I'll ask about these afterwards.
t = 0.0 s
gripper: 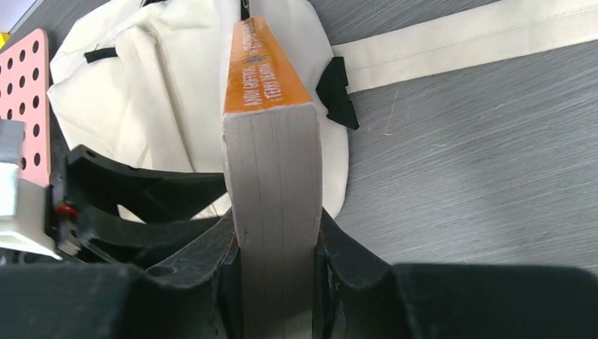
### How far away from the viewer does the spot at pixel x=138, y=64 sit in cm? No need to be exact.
Around 37 cm.

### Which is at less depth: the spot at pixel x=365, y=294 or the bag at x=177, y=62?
The spot at pixel x=365, y=294.

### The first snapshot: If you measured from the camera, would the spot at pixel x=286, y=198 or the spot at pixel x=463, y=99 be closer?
The spot at pixel x=286, y=198.

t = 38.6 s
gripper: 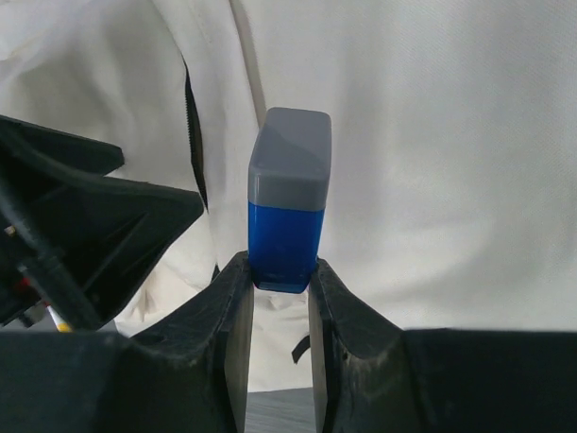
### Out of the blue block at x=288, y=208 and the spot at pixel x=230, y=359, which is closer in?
The spot at pixel x=230, y=359.

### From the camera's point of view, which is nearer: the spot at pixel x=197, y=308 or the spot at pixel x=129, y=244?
The spot at pixel x=197, y=308.

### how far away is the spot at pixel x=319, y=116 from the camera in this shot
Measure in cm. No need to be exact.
Around 13 cm.

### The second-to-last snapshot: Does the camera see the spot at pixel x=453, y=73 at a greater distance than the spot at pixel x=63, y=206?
Yes.

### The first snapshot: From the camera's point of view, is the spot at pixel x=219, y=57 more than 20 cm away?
Yes.

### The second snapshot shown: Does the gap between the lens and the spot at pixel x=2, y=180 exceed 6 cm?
Yes.

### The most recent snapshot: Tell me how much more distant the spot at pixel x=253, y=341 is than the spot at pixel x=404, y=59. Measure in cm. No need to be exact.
Around 14 cm.

